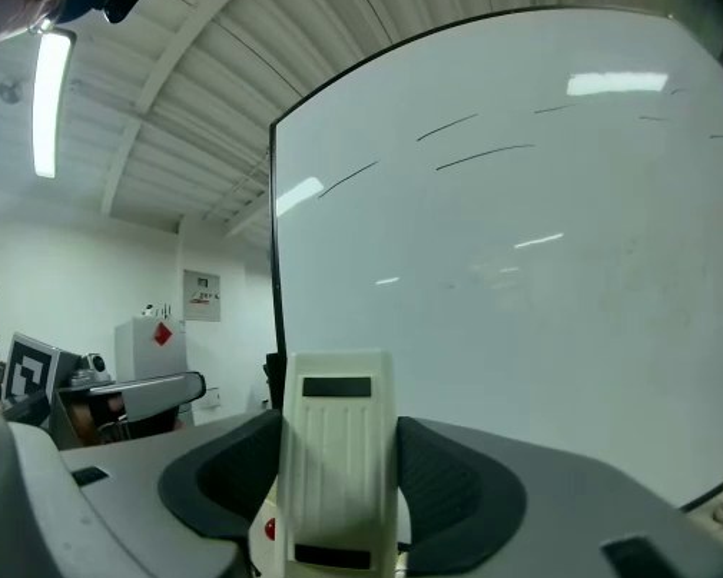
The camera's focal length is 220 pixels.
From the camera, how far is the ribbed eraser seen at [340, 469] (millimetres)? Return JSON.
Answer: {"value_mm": 70}
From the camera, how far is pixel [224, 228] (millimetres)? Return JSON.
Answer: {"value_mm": 2502}
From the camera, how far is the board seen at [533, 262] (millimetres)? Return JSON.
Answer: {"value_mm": 199}
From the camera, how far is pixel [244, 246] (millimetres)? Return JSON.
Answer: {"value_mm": 2724}
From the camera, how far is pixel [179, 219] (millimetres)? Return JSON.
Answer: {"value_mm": 2083}
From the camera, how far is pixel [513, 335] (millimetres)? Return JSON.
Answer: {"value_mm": 198}
